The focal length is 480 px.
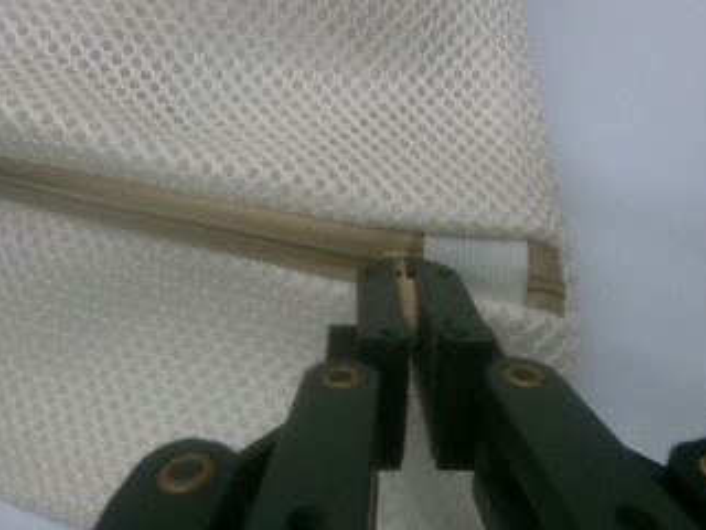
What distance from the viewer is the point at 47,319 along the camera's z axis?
13.1 cm

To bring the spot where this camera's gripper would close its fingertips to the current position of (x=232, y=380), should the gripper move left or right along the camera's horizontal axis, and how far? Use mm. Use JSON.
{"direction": "left", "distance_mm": 40}

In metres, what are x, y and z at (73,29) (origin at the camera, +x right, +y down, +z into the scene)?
(-0.080, -0.067, 0.137)

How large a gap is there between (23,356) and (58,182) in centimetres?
4.8

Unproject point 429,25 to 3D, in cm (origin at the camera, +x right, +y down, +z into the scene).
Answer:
(2.3, -7.1, 14.1)

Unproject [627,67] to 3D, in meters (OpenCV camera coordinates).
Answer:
(0.103, -0.074, 0.177)

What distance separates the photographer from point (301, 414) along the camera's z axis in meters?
0.061

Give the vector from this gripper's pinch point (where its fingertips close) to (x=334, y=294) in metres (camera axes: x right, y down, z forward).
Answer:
(-0.015, 0.001, 0.006)

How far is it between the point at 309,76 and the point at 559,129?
3.67 inches

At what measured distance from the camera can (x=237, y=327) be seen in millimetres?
123

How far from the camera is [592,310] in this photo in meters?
0.140

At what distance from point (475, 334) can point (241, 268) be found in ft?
0.228

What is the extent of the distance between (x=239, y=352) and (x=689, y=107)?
17.2 centimetres

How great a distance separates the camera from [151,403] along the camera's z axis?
0.399 ft

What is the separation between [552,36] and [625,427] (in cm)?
14.7

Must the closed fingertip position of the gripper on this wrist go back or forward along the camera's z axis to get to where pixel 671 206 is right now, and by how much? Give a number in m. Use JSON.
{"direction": "forward", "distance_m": 0.039}

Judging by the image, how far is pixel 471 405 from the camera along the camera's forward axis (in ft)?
0.242

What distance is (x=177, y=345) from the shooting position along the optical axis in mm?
125

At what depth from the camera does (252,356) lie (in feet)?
0.398

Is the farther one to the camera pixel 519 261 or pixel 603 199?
pixel 603 199

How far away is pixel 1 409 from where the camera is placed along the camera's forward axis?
127 mm

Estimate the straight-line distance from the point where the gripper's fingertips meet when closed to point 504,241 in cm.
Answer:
2.9

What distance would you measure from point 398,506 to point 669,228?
0.118 metres
